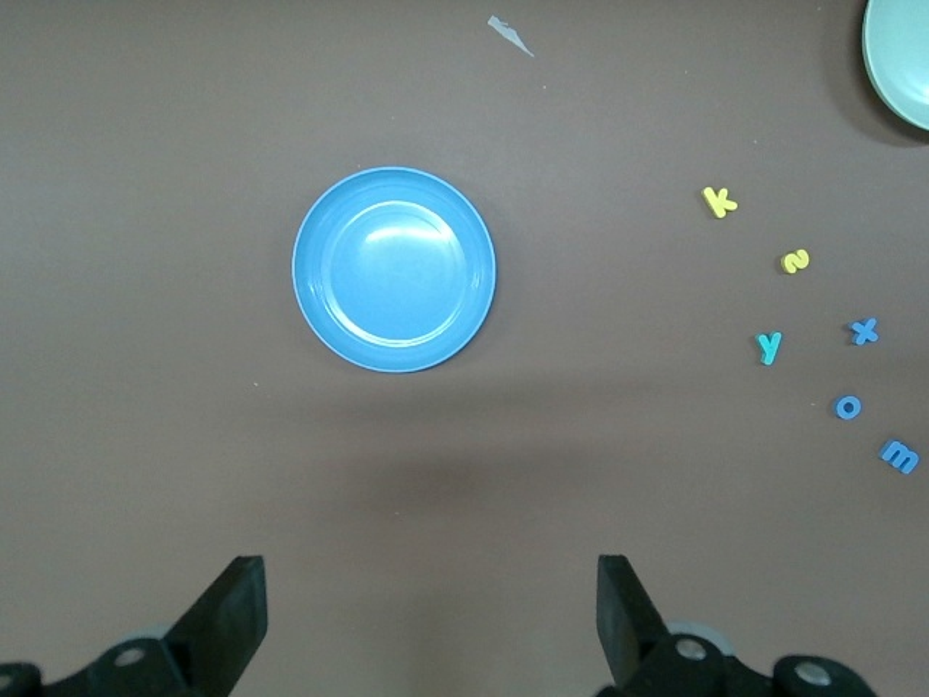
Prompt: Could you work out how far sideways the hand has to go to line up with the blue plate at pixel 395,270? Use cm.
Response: left: 6.4

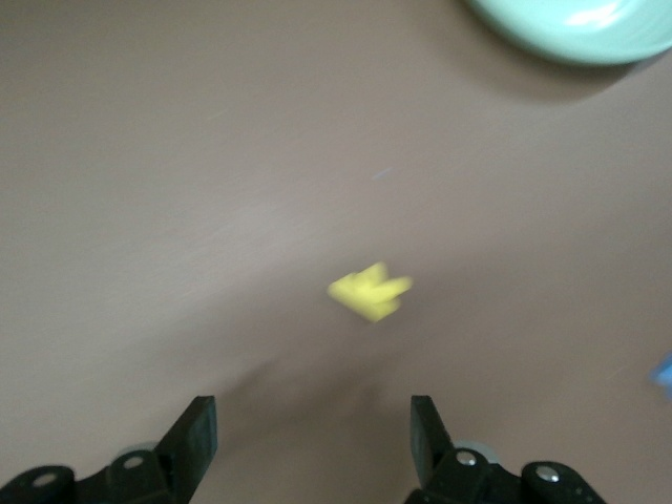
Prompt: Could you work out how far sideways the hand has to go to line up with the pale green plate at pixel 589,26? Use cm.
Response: right: 16.8

